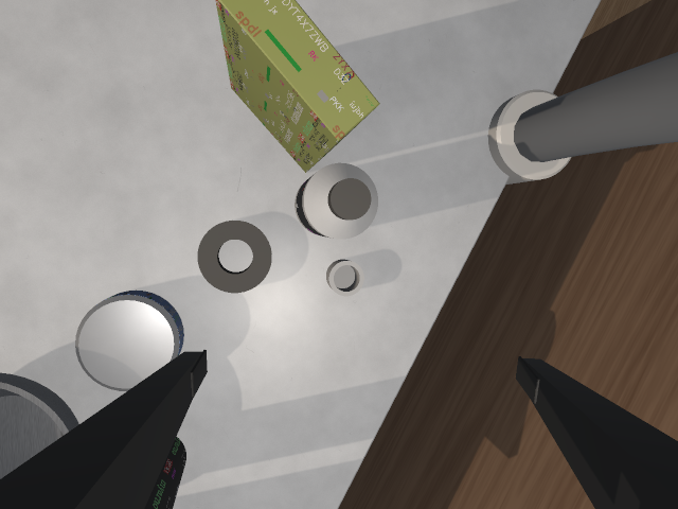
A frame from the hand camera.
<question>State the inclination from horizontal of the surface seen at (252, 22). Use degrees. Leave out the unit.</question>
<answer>0</answer>
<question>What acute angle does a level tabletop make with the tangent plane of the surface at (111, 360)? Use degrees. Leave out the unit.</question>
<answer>0</answer>
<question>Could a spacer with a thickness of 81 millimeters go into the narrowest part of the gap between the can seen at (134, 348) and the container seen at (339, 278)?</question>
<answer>Yes.</answer>
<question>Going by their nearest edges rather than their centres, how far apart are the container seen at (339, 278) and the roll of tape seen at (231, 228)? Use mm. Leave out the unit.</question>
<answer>55</answer>
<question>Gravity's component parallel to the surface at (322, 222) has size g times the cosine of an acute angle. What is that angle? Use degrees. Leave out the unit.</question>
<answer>35</answer>
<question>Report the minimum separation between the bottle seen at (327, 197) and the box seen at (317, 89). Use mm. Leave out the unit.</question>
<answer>6</answer>
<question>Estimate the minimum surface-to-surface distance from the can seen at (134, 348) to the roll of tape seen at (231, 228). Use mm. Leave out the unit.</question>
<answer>41</answer>
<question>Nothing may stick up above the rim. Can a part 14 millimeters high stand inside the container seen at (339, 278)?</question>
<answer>Yes.</answer>
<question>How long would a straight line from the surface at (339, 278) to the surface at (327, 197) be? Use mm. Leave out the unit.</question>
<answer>133</answer>
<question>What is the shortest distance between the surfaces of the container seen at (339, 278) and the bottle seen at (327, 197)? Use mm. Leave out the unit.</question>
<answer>24</answer>
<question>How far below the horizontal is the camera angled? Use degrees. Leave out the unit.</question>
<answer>79</answer>
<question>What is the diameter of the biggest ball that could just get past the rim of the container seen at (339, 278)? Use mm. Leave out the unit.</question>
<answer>25</answer>
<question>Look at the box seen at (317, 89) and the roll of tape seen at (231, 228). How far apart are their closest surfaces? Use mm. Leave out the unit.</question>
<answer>70</answer>
